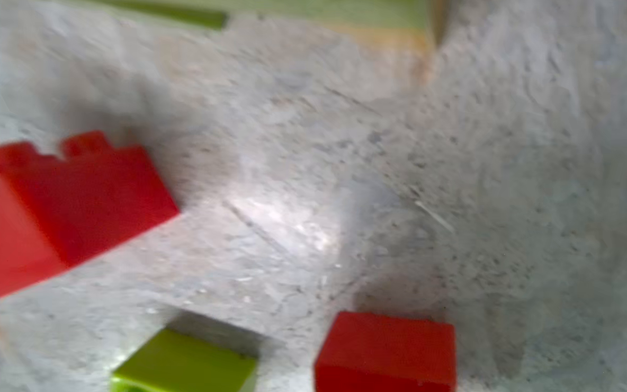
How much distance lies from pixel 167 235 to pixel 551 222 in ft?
0.334

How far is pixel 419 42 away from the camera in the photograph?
76mm

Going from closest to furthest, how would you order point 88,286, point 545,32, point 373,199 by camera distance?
point 545,32, point 373,199, point 88,286

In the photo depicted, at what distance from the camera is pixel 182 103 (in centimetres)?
9.8

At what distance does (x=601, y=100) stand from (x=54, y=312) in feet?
0.536

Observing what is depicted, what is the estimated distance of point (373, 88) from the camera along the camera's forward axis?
8.2 centimetres

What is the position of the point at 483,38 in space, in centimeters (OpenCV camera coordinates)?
(3.6, -3.1, 7.2)

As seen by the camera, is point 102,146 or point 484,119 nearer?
point 484,119

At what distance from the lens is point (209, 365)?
0.110 m

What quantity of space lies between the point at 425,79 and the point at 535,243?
46mm

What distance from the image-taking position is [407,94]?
0.262ft

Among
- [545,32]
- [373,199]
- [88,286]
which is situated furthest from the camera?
[88,286]

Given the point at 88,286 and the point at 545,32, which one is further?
the point at 88,286

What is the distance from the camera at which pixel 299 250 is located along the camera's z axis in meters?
0.099

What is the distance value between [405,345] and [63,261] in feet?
0.235

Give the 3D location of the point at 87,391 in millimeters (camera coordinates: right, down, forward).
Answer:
(-74, 62, 140)

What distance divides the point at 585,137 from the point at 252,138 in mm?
78

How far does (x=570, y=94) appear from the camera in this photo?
0.068m

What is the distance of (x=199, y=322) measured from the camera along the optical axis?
11.7cm

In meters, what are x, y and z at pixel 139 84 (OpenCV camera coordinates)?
(-0.039, -0.024, 0.100)

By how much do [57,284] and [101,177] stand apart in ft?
0.181

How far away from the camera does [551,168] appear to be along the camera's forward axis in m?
0.073
